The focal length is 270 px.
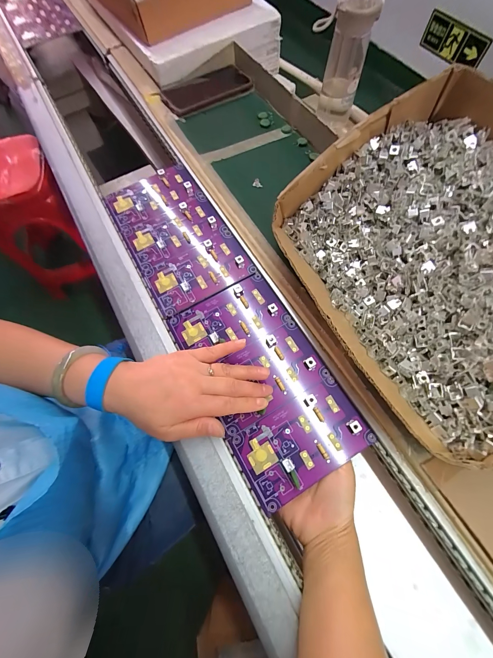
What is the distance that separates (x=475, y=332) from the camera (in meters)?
0.258

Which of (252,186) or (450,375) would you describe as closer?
(450,375)

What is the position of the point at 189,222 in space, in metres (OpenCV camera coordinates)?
(-0.089, -0.167, 0.420)

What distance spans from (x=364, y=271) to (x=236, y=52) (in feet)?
1.867

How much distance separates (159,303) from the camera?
36.6cm

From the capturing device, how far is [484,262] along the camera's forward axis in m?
0.264

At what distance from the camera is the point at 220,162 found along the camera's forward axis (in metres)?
0.460

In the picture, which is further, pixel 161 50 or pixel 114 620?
pixel 114 620

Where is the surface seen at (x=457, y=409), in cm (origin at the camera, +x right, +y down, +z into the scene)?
(19.8, 7.5, 25.2)

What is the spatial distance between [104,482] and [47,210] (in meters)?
1.083

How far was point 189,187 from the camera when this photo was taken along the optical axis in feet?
1.450

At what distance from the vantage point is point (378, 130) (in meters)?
0.331

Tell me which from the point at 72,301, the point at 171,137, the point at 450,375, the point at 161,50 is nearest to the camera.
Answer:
the point at 450,375

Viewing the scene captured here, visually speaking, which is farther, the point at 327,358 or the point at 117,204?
the point at 117,204

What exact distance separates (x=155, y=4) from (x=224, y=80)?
26.9 centimetres

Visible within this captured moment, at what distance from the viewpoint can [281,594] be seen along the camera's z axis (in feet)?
0.790

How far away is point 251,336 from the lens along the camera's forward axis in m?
0.343

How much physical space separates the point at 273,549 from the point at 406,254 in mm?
339

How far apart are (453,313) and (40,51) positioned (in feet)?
4.932

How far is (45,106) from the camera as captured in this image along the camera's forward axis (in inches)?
21.97

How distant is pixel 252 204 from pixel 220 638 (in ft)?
3.153

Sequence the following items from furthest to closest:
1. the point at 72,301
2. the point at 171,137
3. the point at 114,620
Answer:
the point at 72,301
the point at 114,620
the point at 171,137

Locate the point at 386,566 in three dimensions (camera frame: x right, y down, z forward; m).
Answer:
(0.154, 0.262, 0.295)
